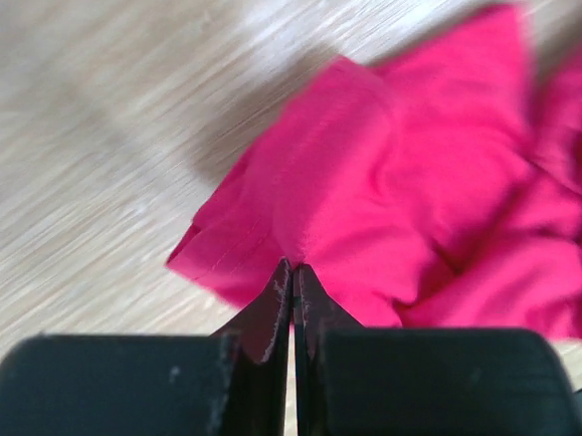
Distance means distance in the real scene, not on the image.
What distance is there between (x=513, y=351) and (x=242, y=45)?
175 mm

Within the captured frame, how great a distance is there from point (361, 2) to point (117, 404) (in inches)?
7.42

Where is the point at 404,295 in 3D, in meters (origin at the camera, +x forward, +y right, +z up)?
(0.227, 0.066, -0.045)

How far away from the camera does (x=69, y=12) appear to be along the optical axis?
0.534 ft

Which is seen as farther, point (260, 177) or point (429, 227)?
point (429, 227)

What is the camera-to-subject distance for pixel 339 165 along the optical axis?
15.8 centimetres

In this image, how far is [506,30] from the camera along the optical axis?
18.1 cm

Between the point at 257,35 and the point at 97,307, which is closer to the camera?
the point at 257,35

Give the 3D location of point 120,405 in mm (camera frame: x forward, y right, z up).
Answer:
(31, -13, -15)

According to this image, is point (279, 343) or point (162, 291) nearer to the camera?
point (279, 343)

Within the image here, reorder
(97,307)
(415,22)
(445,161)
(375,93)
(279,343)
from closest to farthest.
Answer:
(279,343), (375,93), (415,22), (445,161), (97,307)

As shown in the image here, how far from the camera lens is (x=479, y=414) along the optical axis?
0.030m

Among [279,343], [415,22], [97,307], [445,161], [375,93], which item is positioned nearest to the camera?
[279,343]

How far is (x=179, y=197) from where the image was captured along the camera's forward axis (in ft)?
0.684

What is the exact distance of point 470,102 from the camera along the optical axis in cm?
19.2

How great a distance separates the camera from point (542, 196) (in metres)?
0.217

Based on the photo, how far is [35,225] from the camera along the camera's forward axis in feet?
0.670

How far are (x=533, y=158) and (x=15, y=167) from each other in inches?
10.46

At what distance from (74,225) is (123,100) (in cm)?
7.2

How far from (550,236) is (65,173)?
265 mm

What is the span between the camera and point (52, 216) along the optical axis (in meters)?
0.203

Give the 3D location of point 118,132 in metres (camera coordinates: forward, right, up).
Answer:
(0.188, -0.081, 0.040)

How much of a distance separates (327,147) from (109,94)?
0.337ft
